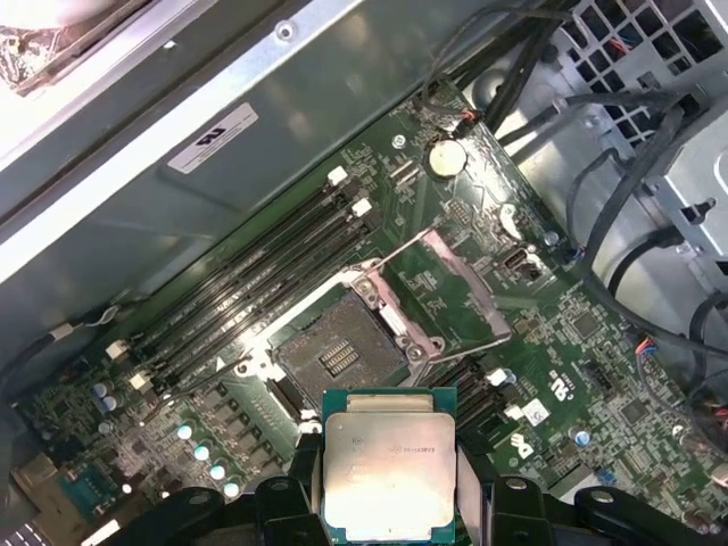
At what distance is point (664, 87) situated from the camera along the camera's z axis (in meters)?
0.213

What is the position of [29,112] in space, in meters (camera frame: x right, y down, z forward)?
(-0.199, -0.100, 0.266)

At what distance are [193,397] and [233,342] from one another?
39 mm

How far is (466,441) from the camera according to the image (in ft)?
0.468

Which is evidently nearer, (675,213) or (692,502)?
(675,213)

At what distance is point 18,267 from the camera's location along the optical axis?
0.101 metres

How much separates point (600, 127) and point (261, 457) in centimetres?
27.3

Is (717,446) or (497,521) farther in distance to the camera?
(717,446)

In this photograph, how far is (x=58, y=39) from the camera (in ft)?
0.846

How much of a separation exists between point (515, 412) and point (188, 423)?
0.179m

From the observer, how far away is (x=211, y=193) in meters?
0.178

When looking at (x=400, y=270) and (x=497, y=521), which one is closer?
(x=497, y=521)

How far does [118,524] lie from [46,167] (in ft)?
0.668

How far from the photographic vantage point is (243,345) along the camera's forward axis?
252 millimetres

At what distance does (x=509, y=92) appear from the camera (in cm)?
25.7

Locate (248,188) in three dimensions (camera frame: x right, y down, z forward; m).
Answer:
(-0.052, -0.042, 0.205)

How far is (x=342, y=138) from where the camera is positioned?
0.240 m
